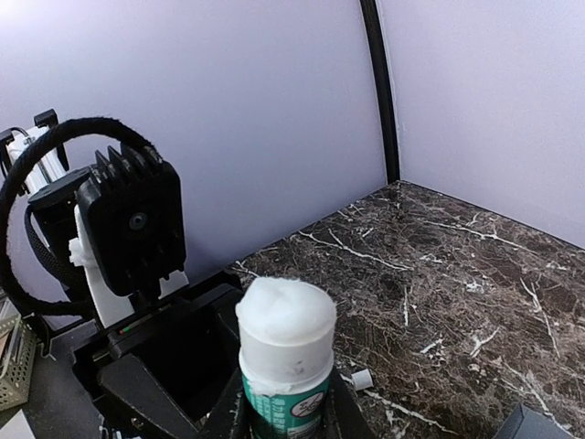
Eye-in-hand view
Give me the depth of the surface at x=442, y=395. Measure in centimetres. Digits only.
31.0

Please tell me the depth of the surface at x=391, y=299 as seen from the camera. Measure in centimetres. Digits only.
47.8

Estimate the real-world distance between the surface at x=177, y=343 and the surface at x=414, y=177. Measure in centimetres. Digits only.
84.3

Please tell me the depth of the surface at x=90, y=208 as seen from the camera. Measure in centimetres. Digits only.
8.5

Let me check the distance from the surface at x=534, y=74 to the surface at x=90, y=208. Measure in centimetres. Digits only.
68.7

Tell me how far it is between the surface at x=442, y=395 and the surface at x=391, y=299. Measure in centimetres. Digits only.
19.0

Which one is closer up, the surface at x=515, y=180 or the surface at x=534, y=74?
surface at x=534, y=74

